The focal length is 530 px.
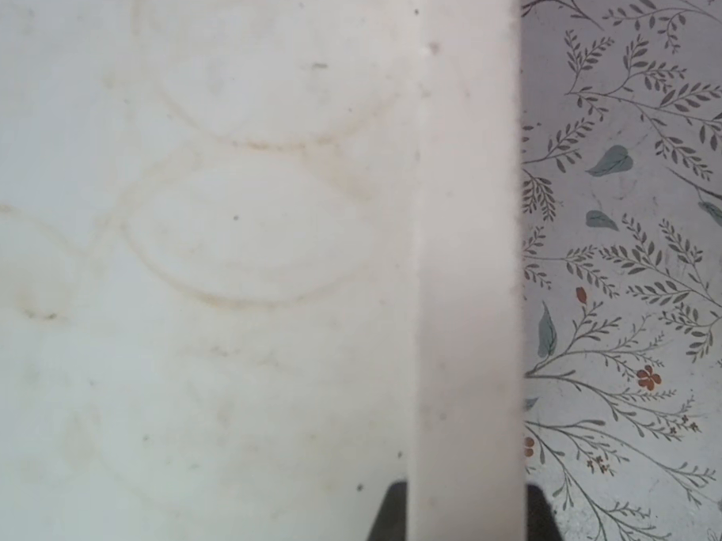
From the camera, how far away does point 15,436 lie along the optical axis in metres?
0.118

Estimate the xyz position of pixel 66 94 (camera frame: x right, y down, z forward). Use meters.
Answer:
(-0.058, -0.034, 0.119)

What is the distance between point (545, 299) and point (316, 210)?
10.37 inches

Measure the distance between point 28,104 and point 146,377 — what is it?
5.7 centimetres

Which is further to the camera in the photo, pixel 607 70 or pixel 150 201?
pixel 607 70

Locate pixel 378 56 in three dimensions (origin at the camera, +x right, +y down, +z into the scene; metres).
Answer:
(0.004, -0.041, 0.106)

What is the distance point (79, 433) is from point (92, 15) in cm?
7.7

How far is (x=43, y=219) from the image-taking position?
4.66 inches

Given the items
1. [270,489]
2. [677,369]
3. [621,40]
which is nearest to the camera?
[270,489]

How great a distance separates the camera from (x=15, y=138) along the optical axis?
12.0 centimetres

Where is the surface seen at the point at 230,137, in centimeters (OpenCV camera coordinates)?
(-2.4, -2.5, 11.1)

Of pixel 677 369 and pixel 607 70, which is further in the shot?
pixel 607 70

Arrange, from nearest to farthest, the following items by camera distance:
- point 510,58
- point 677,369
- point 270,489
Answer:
point 510,58 → point 270,489 → point 677,369

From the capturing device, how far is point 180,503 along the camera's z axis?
0.110m

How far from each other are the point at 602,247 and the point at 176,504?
29.7cm

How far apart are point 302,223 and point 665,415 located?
305 mm

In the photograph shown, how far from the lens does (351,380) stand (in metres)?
0.104

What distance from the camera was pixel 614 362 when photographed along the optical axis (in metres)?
0.323

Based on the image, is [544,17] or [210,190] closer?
[210,190]

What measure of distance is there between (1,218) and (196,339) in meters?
0.046

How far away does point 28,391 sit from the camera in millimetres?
117

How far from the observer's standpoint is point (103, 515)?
11.3cm

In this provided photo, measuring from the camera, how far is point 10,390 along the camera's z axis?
0.118 metres
